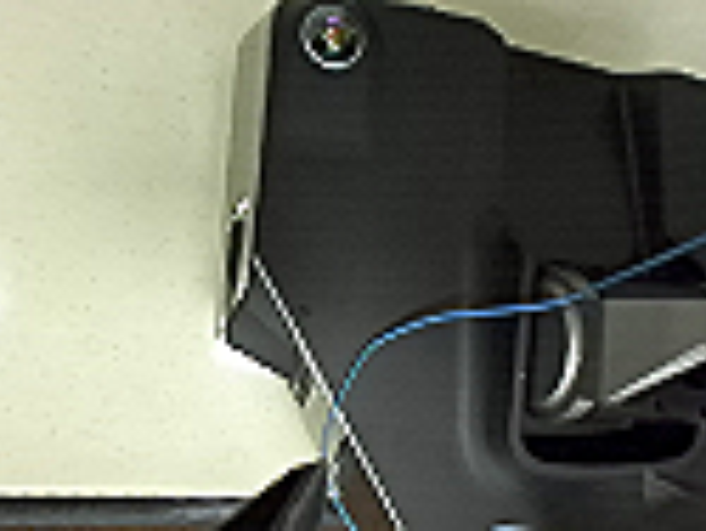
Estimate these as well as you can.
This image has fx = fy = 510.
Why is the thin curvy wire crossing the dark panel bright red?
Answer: The curvy wire is actually blue, not red.
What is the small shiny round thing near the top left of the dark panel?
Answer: A round metallic fastener, like a screw head
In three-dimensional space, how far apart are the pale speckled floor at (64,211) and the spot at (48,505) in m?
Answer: 0.380 m
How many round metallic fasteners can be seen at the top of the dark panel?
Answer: There is one round metallic fastener there.
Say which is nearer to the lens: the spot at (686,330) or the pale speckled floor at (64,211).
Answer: the spot at (686,330)
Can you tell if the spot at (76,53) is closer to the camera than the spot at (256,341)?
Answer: no
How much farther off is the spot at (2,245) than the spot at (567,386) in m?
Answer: 0.320 m
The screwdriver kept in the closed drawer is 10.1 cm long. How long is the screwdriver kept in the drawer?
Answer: 10.1 cm
